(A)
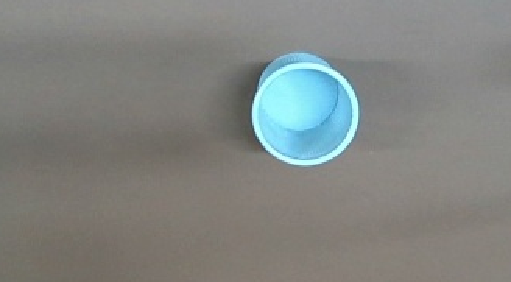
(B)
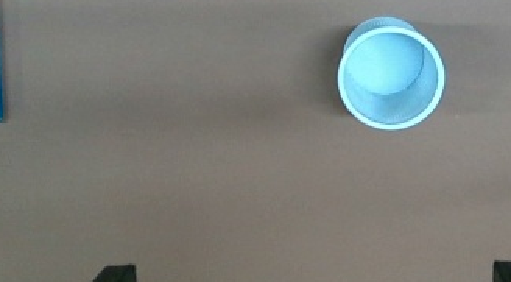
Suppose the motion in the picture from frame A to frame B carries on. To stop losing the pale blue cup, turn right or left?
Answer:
Right.
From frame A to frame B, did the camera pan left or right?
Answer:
Left.
